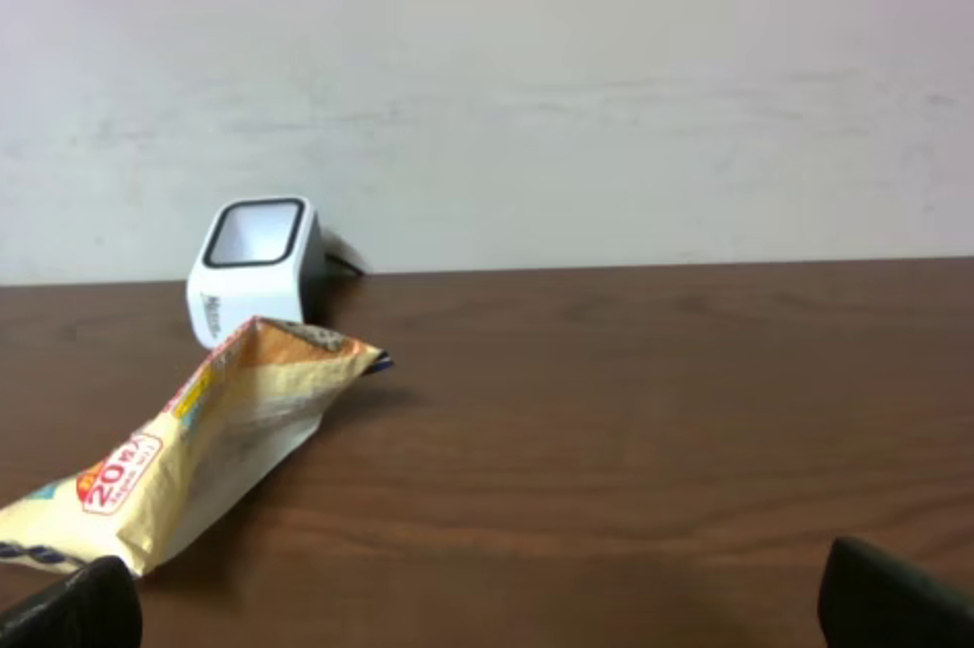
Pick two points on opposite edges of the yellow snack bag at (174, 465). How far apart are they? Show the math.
Actual size ≈ 17.8 cm
Edges: (40, 566), (346, 337)
Apparent size = sqrt((346 - 40)^2 + (566 - 337)^2) = 382 px
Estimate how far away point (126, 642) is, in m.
0.090
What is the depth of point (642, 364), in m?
0.456
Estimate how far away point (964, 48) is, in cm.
49.2
